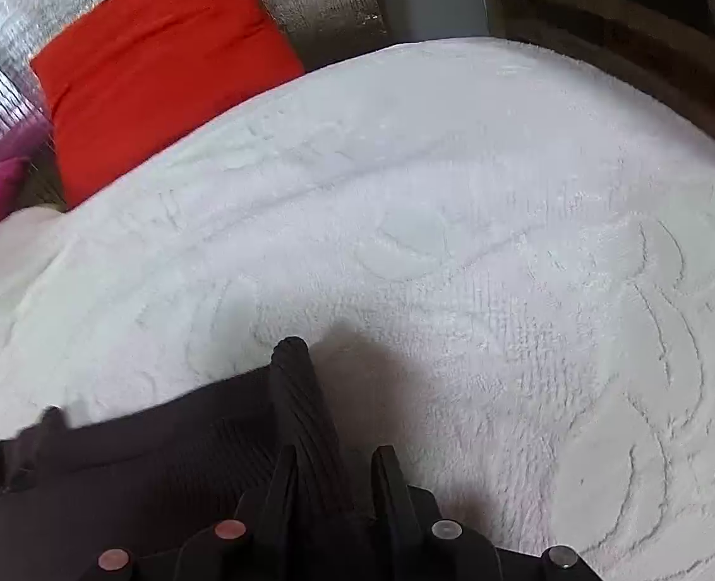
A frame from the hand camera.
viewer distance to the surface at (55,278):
286 millimeters
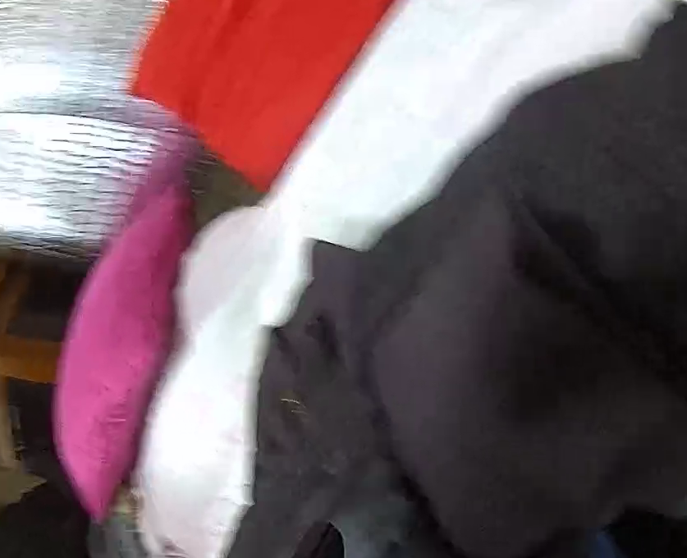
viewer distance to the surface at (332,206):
385 millimeters
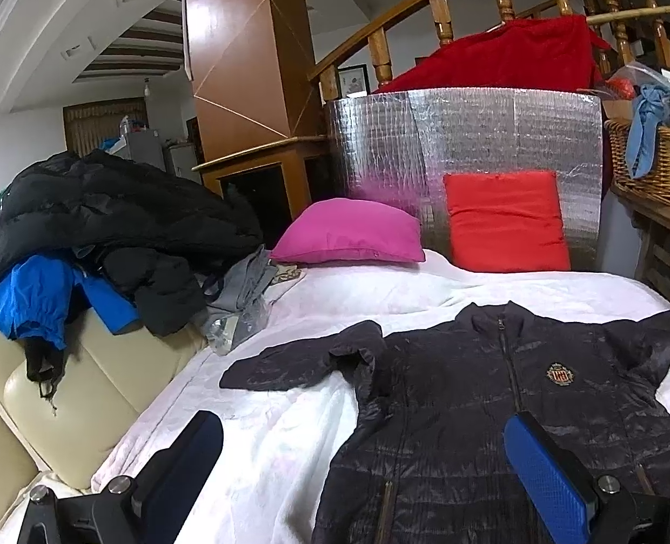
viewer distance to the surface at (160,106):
4131 millimeters
